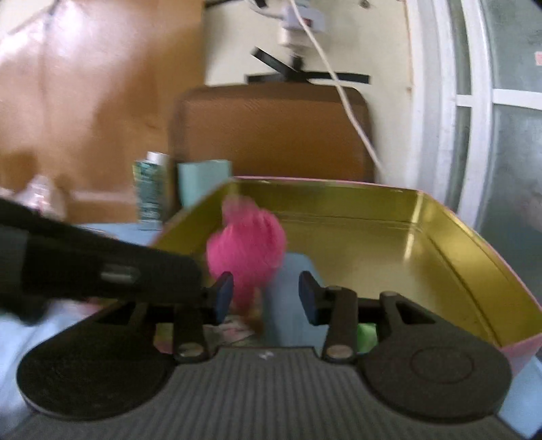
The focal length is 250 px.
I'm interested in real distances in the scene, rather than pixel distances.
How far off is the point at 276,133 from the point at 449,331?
40.2cm

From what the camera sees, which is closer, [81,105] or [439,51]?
[439,51]

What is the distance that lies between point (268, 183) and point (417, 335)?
13.38 inches

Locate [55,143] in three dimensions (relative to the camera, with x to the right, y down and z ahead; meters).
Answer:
(-0.477, -0.167, 0.411)

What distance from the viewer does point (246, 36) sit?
0.373m

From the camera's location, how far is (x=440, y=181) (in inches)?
16.22

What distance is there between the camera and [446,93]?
0.351 metres

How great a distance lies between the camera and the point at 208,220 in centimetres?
30.6

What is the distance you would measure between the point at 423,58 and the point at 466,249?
15.42 inches

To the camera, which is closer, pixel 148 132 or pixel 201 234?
pixel 201 234

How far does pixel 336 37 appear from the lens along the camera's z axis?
378 mm

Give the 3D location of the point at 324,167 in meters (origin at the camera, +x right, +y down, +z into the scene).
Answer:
(0.109, -0.087, 0.438)

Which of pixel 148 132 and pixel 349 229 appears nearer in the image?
pixel 349 229

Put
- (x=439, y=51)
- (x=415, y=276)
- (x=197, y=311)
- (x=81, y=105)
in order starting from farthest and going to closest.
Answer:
(x=81, y=105), (x=439, y=51), (x=415, y=276), (x=197, y=311)

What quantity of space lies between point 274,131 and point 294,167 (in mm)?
73

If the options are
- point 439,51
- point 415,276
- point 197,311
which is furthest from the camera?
point 439,51

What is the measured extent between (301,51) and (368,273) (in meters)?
0.384

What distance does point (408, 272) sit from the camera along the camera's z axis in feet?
0.858

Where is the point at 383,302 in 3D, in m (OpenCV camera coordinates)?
(0.042, 0.030, 0.078)

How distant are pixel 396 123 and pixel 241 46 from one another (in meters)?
0.339

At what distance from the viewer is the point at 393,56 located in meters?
0.390

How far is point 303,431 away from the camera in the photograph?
3.3 centimetres

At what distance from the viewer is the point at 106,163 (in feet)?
1.437
